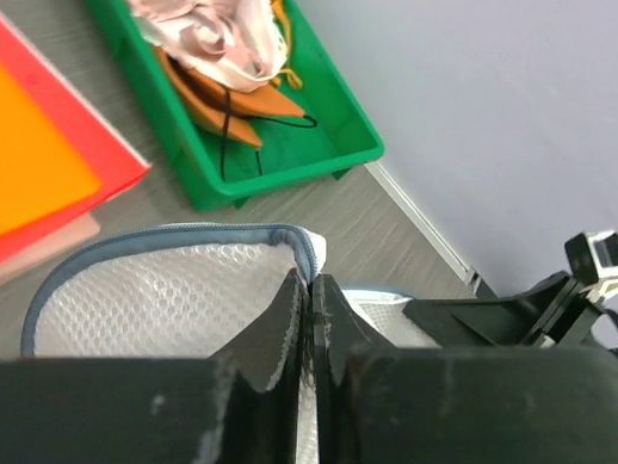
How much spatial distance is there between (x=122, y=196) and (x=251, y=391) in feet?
1.295

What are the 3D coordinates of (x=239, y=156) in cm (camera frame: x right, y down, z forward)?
(-7.2, -7.8, 48.7)

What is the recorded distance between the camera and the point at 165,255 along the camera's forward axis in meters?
0.162

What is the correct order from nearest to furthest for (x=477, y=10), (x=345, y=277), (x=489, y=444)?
(x=489, y=444) → (x=345, y=277) → (x=477, y=10)

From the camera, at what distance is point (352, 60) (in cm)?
65.8

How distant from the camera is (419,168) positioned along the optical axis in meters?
0.685

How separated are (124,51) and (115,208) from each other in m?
0.155

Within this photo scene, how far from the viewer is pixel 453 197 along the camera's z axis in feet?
2.231

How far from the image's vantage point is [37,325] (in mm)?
164

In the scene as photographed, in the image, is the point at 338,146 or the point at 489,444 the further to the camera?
the point at 338,146

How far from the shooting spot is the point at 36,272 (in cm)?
33.8

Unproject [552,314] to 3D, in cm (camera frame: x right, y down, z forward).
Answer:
(17.2, 5.8, 32.3)

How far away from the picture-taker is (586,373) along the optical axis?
3.3cm

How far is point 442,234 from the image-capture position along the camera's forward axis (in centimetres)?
68.0

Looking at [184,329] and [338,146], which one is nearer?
[184,329]

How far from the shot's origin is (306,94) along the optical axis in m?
0.593

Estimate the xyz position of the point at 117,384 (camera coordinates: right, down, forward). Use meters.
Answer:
(-0.013, 0.011, 0.033)

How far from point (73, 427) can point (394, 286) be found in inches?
20.58

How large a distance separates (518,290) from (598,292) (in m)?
0.388

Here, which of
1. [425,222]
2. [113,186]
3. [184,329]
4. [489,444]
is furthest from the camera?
[425,222]

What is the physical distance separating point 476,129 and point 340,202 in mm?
220

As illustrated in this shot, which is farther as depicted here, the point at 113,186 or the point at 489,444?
the point at 113,186

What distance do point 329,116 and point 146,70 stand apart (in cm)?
24.0
